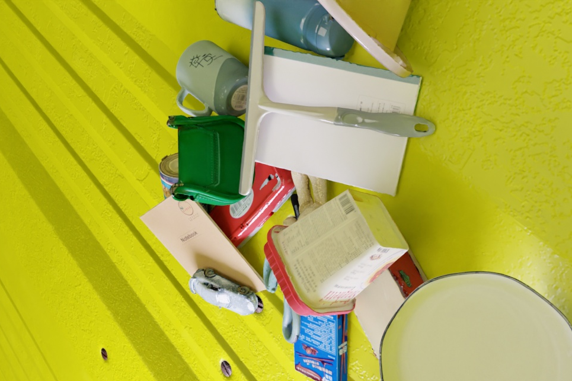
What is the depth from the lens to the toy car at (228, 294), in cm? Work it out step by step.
Opposite edges: (191, 277), (259, 311)
Real size across the view ~ 12.5 cm
Size in the image = sqrt((259 - 191)**2 + (311 - 277)**2) = 76 px
Focal length ~ 540 px
Depth = focal length * real size / size in the image = 540 * 12.5 / 76 = 88.8 cm
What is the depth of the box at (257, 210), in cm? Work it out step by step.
Opposite edges: (289, 171), (226, 236)
Real size across the view ~ 14.1 cm
Size in the image = sqrt((289 - 226)**2 + (236 - 171)**2) = 91 px
Depth = focal length * real size / size in the image = 540 * 14.1 / 91 = 83.7 cm
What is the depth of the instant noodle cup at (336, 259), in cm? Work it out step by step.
Opposite edges: (277, 284), (396, 224)
Real size across the view ~ 15.0 cm
Size in the image = sqrt((396 - 277)**2 + (284 - 224)**2) = 133 px
Depth = focal length * real size / size in the image = 540 * 15.0 / 133 = 60.9 cm
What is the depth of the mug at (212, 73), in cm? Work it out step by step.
Opposite edges: (206, 40), (206, 116)
Real size across the view ~ 11.4 cm
Size in the image = 116 - 40 = 76 px
Depth = focal length * real size / size in the image = 540 * 11.4 / 76 = 81.0 cm
